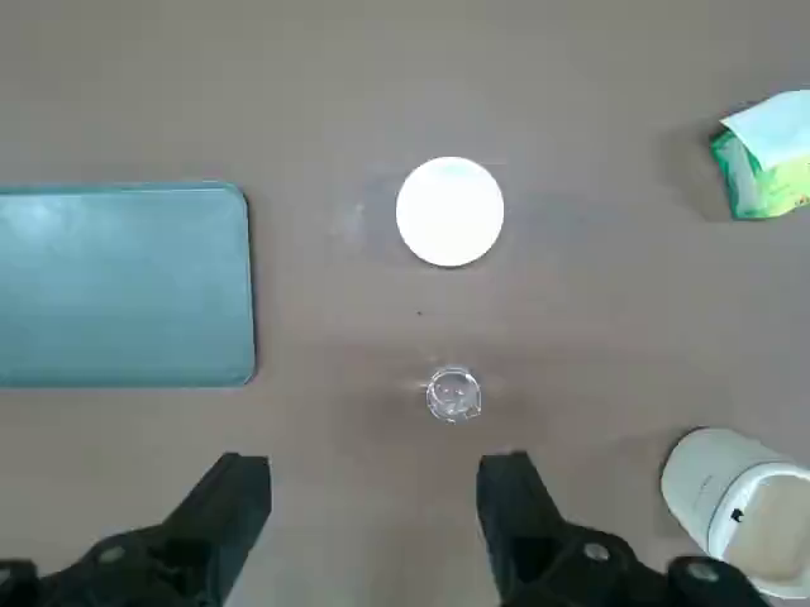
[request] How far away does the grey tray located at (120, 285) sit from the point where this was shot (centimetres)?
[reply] 60.4
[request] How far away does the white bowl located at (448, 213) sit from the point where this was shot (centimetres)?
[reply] 57.9
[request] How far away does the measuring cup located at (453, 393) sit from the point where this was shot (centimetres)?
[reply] 61.5
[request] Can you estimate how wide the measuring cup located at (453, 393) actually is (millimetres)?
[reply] 70
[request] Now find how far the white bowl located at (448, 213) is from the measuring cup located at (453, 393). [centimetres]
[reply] 22.3
